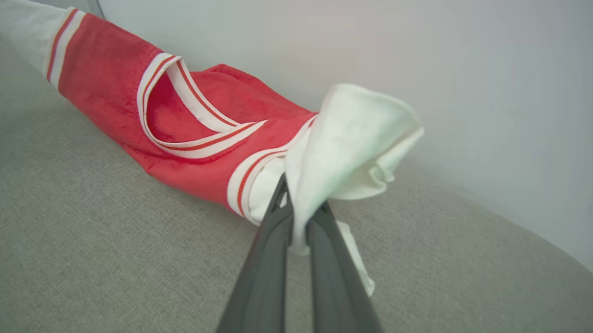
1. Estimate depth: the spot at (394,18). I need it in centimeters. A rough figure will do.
36
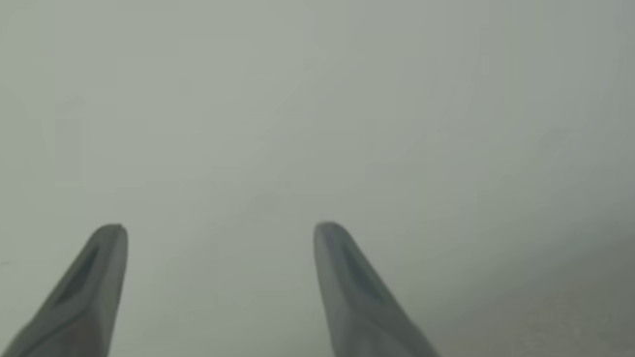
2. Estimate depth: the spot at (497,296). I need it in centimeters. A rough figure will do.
66
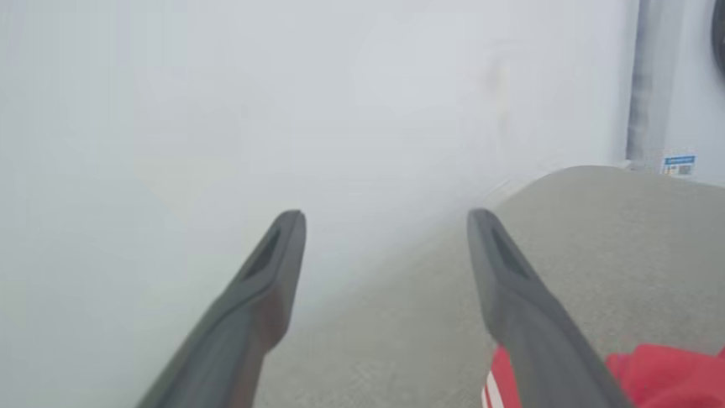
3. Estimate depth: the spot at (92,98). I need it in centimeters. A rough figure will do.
40
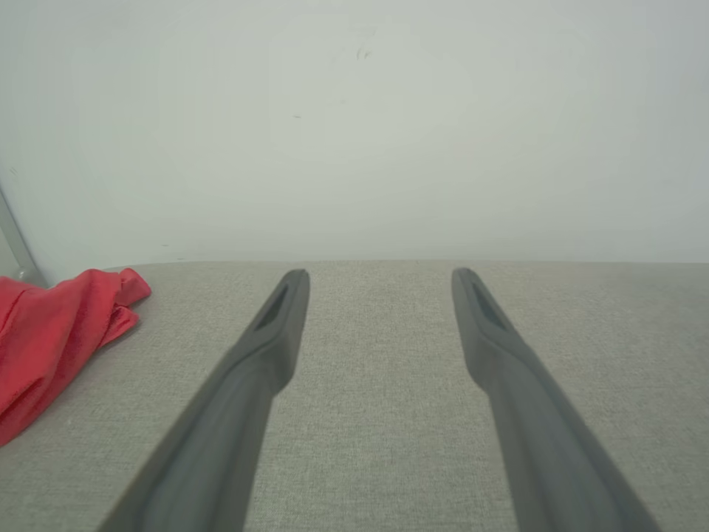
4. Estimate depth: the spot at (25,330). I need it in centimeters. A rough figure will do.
28
